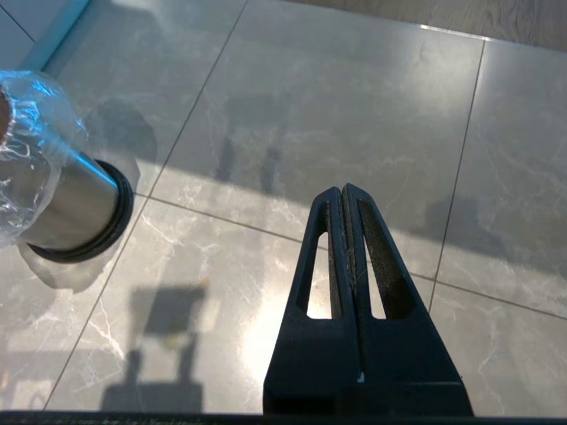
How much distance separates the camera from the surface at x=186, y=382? 0.662m
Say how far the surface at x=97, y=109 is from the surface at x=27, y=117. 0.354m
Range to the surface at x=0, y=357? 0.725m
